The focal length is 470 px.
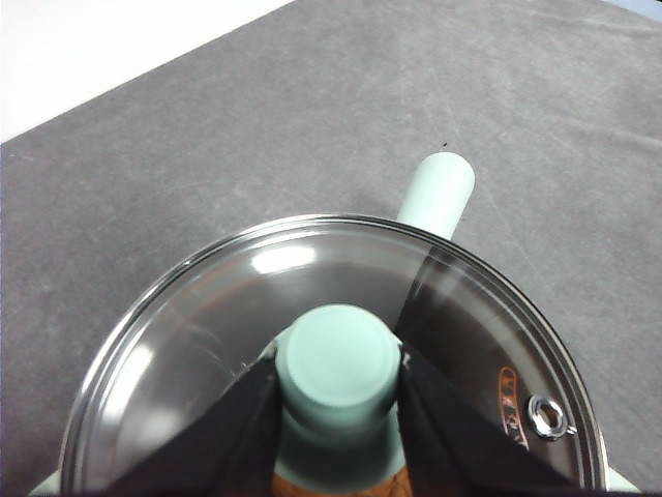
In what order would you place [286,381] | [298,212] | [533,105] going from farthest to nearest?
1. [533,105]
2. [298,212]
3. [286,381]

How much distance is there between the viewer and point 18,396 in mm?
288

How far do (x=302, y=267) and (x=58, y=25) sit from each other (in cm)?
37.1

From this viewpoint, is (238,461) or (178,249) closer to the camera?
(238,461)

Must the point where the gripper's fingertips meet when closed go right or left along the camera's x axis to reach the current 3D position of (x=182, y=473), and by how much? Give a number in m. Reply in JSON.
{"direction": "left", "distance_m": 0.025}

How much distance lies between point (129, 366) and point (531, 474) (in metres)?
0.130

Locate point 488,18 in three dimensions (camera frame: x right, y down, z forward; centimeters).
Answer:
(18.1, -27.8, 57.0)

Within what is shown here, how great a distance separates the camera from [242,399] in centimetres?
9.3

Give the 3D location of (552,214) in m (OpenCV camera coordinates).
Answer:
(0.176, -0.028, 0.388)

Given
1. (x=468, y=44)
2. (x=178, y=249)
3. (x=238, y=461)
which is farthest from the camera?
(x=468, y=44)

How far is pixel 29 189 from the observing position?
387 millimetres

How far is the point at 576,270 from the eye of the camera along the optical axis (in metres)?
0.356

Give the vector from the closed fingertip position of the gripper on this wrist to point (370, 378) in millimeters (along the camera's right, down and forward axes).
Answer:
(6, -1, -20)

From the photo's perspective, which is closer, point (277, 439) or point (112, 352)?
point (277, 439)

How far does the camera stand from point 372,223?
190 mm

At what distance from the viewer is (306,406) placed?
0.333 ft

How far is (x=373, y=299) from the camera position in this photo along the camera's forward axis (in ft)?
0.584

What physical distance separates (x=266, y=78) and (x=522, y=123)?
10.25 inches

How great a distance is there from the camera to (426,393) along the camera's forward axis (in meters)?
0.093

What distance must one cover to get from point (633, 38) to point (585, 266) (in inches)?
14.18

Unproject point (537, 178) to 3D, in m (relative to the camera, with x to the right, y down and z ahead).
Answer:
(0.174, -0.062, 0.412)

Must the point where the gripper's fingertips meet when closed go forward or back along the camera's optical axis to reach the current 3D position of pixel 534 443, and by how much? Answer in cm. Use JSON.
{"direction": "forward", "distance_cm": 2.0}

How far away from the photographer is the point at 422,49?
527mm

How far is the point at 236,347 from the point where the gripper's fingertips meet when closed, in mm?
57

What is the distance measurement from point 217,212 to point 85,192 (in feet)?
0.365

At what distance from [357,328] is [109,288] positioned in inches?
10.98

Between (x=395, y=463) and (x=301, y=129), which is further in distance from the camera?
(x=301, y=129)
